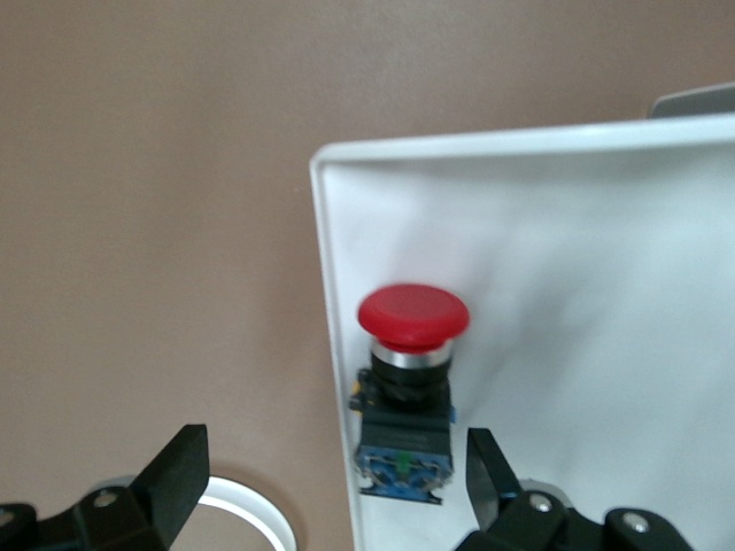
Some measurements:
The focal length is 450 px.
**Question:** Say how the jaws should travel, in their own frame, to arrive at the red button at (411, 318).
**Answer:** 25mm right, 47mm up and 9mm back to reach the red button at (411, 318).

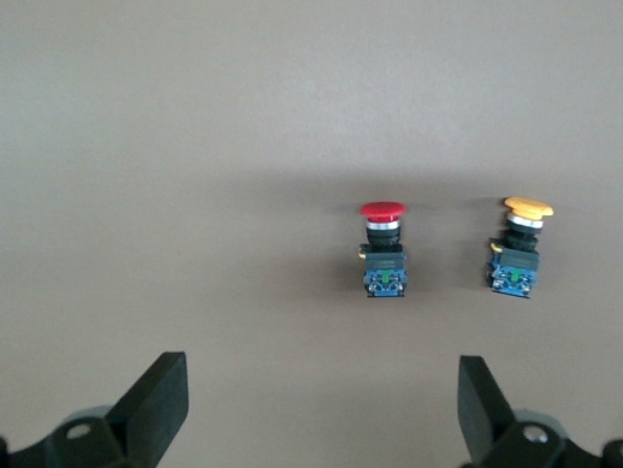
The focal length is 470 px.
**Question:** Say how the jaws should travel, in their own frame, to arrive at the red button at (374, 211).
**Answer:** 27mm right, 23mm up and 227mm forward to reach the red button at (374, 211).

